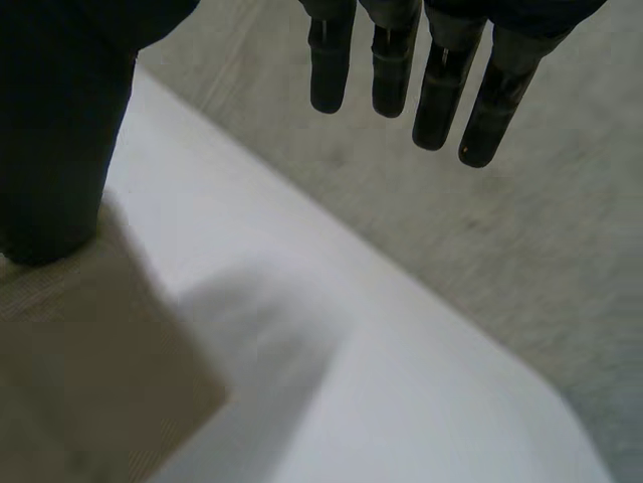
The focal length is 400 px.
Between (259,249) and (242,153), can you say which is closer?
(259,249)

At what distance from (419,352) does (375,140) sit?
11.00 inches

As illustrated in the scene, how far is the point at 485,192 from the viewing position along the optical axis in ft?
1.69

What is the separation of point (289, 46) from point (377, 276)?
0.33m

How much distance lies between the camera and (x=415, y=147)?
525 millimetres

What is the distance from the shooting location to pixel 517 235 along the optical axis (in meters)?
0.52

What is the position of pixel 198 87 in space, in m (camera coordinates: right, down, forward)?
(-0.178, -0.224, 0.586)

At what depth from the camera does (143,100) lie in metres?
0.53

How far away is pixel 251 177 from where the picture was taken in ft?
1.74

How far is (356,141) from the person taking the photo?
54.3cm

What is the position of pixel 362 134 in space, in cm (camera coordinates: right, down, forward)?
(6.0, -14.1, 53.9)

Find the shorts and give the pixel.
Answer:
[81, 352]

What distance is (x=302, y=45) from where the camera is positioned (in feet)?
1.75

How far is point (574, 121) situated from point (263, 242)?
0.40m

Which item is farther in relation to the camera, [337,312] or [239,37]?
[239,37]

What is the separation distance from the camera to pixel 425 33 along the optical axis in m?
0.49

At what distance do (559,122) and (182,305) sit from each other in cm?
47.3
